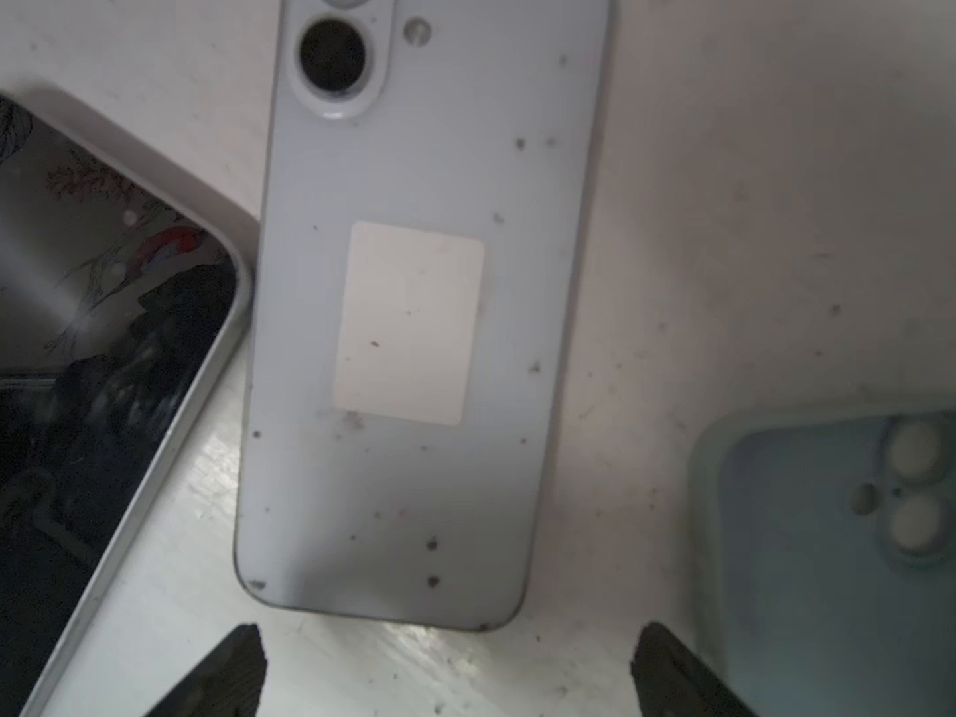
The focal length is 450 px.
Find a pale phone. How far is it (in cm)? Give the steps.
Position in the image: (408, 345)
Endpoints: (257, 285), (566, 317)
Size in pixels = √((566 − 257)² + (317 − 285)²) = 311 px
Physical size ≈ 7.1 cm
Depth = focal length × physical size / size in pixels = 450 × 7.1 / 311 = 10.3 cm
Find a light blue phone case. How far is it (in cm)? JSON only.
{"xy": [849, 586], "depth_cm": 11.6}
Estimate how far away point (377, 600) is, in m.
0.107
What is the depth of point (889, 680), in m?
0.119
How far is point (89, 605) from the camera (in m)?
0.108
